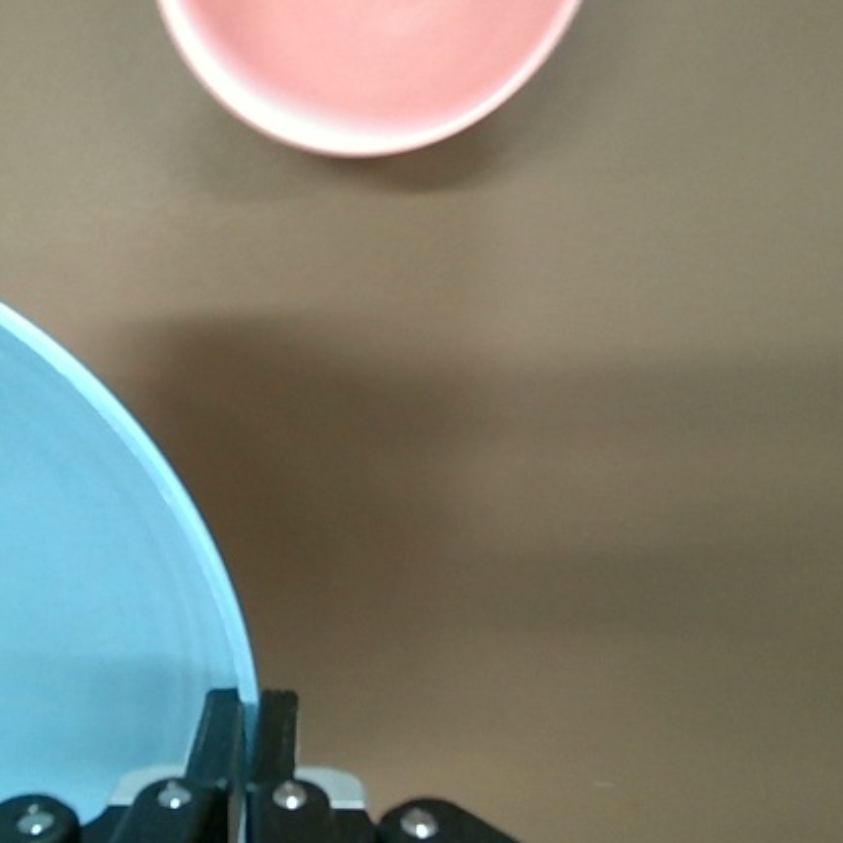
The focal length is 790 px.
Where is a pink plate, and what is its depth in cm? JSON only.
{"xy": [346, 59], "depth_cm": 28.7}
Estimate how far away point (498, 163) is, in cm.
29.5
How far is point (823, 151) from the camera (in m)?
0.28
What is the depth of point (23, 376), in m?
0.15
